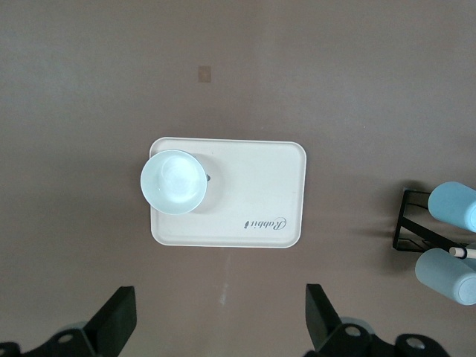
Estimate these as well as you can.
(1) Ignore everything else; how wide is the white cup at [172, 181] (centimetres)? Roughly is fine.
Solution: approx. 12 centimetres
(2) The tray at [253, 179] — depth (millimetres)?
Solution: approx. 578 millimetres
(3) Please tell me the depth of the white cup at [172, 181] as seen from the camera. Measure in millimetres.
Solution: approx. 558 millimetres
